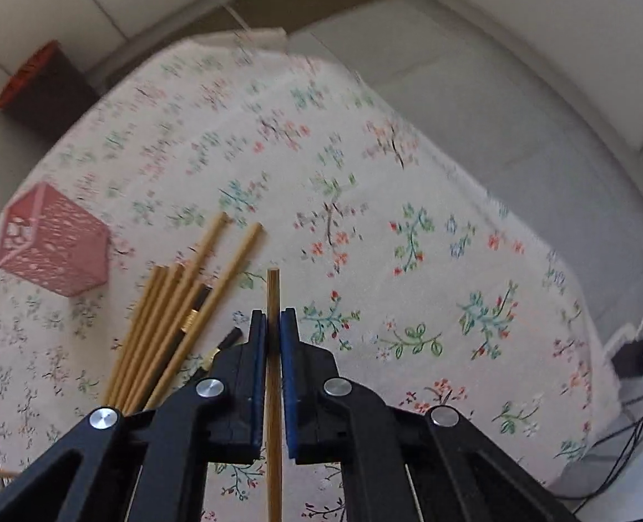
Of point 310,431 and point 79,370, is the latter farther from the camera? yes
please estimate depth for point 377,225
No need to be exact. 25 cm
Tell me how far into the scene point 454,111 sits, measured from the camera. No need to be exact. 58 cm
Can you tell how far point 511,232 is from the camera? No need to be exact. 23 cm
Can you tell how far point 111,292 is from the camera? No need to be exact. 28 cm
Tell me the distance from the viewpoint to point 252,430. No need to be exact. 7 cm
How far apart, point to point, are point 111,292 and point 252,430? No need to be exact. 28 cm
